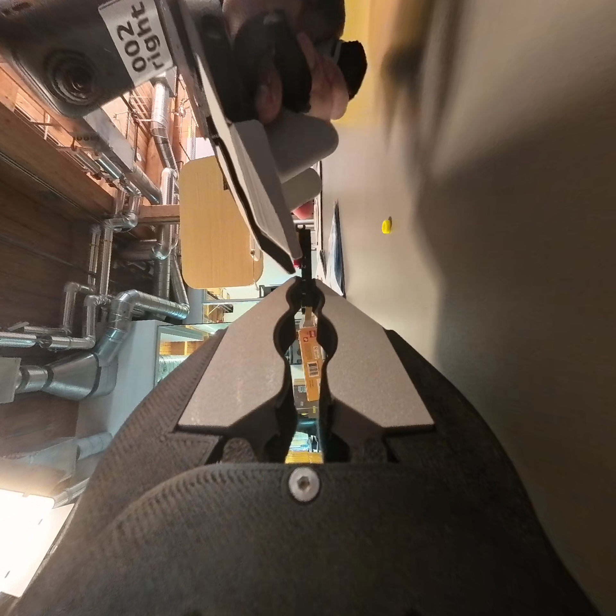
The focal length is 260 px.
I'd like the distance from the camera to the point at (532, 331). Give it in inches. around 2.5 inches
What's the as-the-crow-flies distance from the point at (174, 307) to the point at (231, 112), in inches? around 148.2 inches
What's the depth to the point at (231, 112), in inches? around 4.5 inches
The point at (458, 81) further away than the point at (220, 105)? no
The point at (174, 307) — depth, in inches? around 135.7 inches
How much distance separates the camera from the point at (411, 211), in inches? around 5.1 inches
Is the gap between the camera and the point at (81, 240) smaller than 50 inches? no
